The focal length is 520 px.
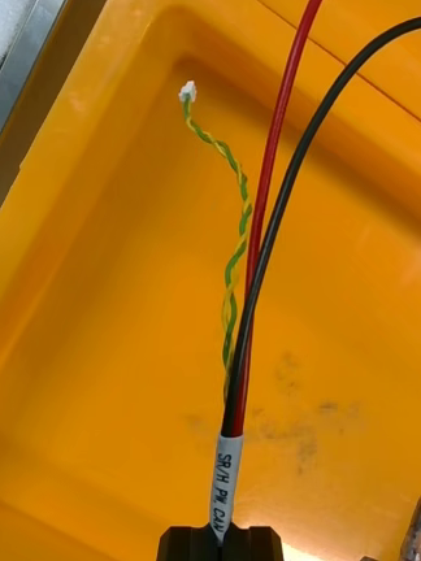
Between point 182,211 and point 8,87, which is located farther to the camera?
point 182,211

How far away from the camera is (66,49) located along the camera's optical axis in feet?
0.781

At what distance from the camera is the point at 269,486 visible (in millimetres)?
291

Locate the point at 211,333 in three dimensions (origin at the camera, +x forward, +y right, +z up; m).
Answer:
(0.270, 0.000, -0.028)

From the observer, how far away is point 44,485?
0.961 ft

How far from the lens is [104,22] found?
17.5 cm

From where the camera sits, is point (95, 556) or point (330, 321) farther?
point (95, 556)

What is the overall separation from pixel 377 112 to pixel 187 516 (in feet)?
0.789

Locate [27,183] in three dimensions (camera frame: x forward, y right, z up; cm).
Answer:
(18.8, -6.6, 3.5)

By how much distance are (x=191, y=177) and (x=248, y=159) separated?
29mm

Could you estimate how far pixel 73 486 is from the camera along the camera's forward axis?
0.961 ft

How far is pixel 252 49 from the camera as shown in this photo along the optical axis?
0.177 metres

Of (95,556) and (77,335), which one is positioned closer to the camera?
(77,335)

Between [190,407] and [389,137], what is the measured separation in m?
0.172

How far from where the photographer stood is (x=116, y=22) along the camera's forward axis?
0.175 metres

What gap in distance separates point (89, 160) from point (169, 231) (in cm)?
6.4

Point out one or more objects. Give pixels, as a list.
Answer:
- black wire [307,135]
- red wire [290,86]

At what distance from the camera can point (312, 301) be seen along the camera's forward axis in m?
0.264
